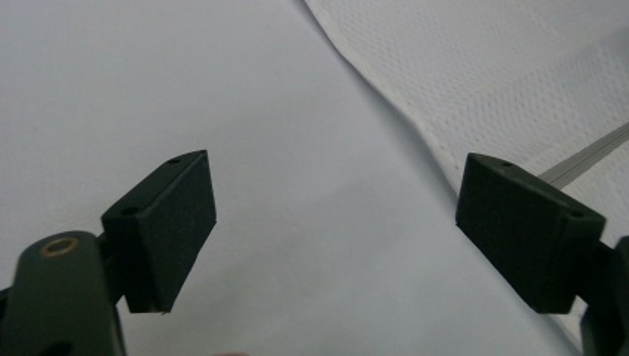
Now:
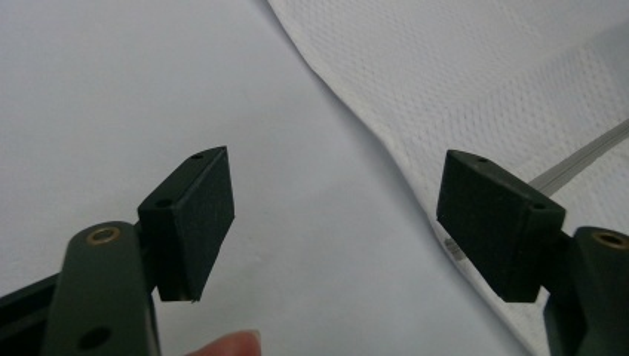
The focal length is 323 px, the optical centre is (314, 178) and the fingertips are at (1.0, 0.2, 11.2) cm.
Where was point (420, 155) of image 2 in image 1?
[448, 137]
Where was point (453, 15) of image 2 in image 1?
[473, 11]
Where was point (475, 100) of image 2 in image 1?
[498, 89]
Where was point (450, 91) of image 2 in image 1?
[473, 81]
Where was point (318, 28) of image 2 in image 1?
[346, 17]
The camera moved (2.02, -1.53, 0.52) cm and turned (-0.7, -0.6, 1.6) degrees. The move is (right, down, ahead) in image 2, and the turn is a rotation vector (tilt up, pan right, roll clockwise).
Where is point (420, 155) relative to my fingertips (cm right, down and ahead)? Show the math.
Match in image 1: (448, 137)
Lens distortion: small
Without the rotation = (448, 137) rotated by (0.7, 0.6, -1.6) degrees = (451, 129)
Disparity in x = 451 - 420 = 31 px
Pixels from centre = 451 - 314 = 137 px
Depth = (focal length * move right - pixels from centre * move ahead) / disparity = (323 * 2.02 - 137 * 0.52) / 31 = (652.46 - 71.24) / 31 = 581.22 / 31 = 18.7 cm
Right of the camera = (x - centre x) * depth / focal length = (420 - 314) * 18.7 / 323 = 6.1 cm
Down from the camera = (y - centre y) * depth / focal length = (155 - 178) * 18.7 / 323 = -1.3 cm
Offset = (right, down, depth) - fingertips = (6.1, -1.3, 18.7) - (1.0, 0.2, 11.2) = (5.1, -1.5, 7.5) cm
Would the fingertips close on that exact spot? no
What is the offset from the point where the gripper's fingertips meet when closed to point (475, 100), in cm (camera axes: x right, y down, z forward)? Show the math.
Match in image 1: (498, 89)
Lens distortion: small
Without the rotation = (498, 89) rotated by (0.7, 0.6, -1.6) degrees = (501, 79)
Disparity in x = 501 - 475 = 26 px
Pixels from centre = 501 - 314 = 187 px
Depth = (focal length * move right - pixels from centre * move ahead) / disparity = (323 * 2.02 - 187 * 0.52) / 26 = (652.46 - 97.24) / 26 = 555.22 / 26 = 21.4 cm
Right of the camera = (x - centre x) * depth / focal length = (475 - 314) * 21.4 / 323 = 10.7 cm
Down from the camera = (y - centre y) * depth / focal length = (100 - 178) * 21.4 / 323 = -5.2 cm
Offset = (right, down, depth) - fingertips = (10.7, -5.2, 21.4) - (1.0, 0.2, 11.2) = (9.7, -5.4, 10.2) cm
Would the fingertips close on that exact spot? no
